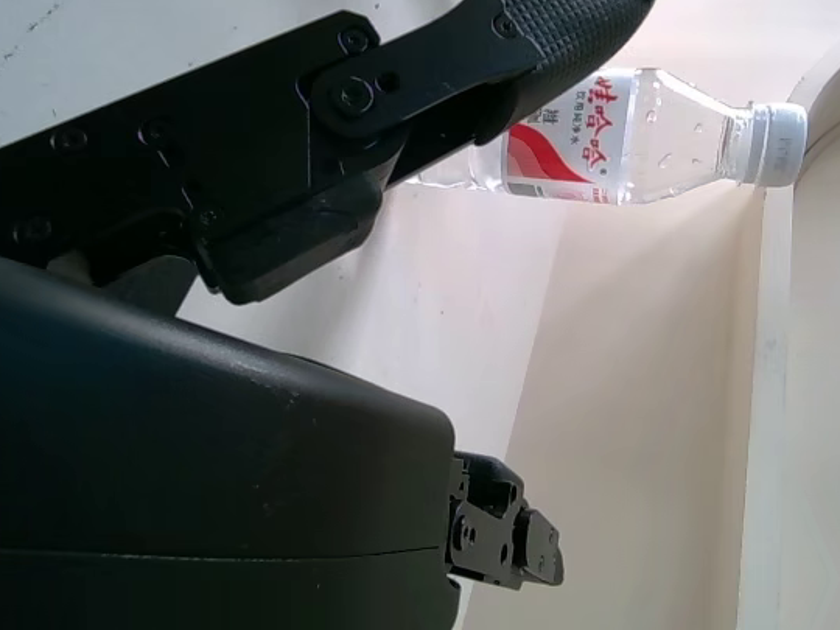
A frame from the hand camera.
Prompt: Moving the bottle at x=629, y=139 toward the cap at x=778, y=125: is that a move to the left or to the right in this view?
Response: right

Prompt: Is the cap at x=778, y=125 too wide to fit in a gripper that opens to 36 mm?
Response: No

